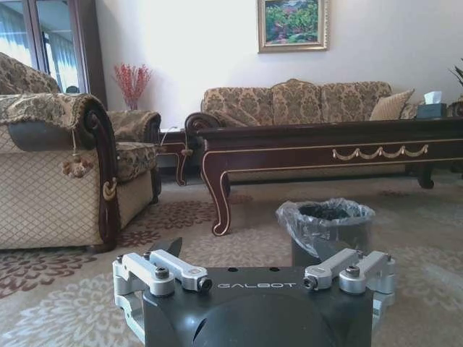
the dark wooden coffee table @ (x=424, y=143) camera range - 1.322 metres.
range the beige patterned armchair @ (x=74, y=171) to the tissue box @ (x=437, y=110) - 1.867 metres.
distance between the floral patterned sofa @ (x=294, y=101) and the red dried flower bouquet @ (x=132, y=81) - 1.802 metres.
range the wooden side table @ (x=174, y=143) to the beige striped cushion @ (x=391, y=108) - 2.073 metres.
